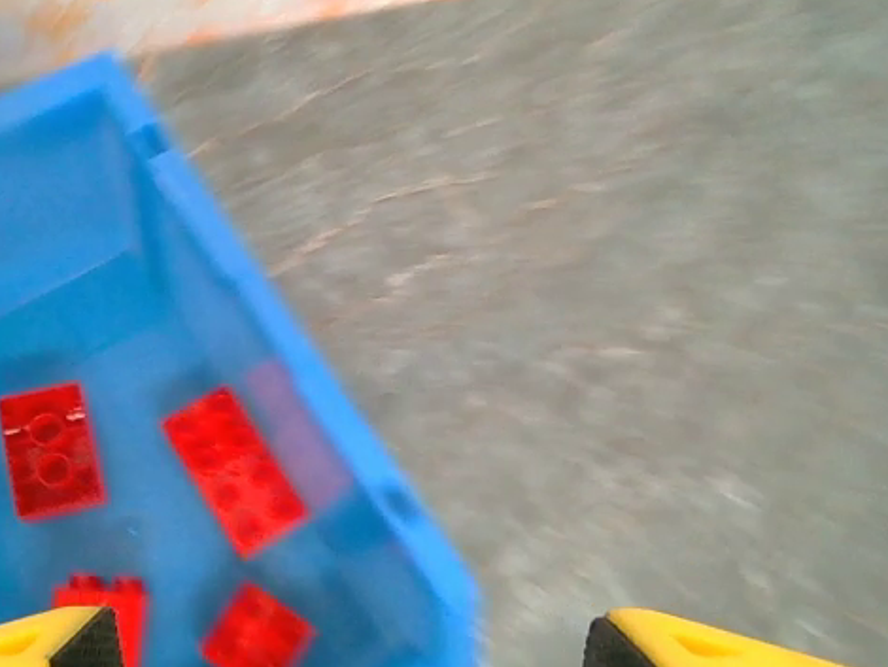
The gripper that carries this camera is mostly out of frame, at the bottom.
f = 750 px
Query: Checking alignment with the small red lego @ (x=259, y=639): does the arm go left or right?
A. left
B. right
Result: A
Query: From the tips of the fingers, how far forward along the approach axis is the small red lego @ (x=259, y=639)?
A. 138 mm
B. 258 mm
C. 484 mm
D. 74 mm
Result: A
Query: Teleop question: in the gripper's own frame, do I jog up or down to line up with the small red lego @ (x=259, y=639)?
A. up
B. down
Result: B
